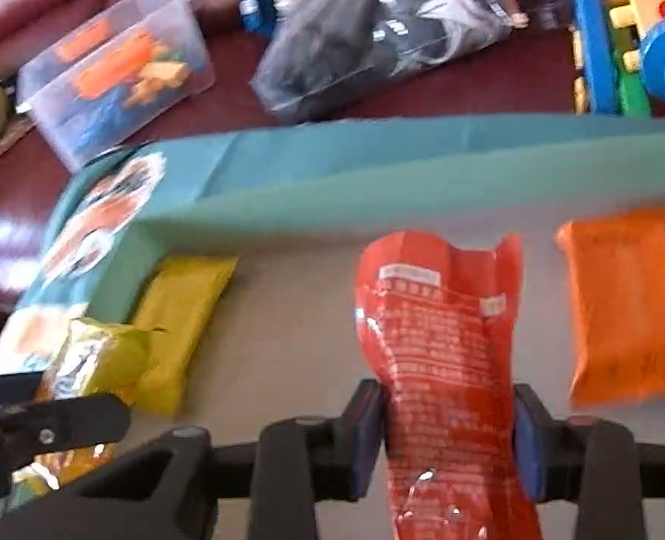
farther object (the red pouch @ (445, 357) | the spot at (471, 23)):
The spot at (471, 23).
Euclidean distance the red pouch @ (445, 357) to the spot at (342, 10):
19.4 in.
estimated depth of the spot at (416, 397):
5.1 in.
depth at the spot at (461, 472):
4.7 in.
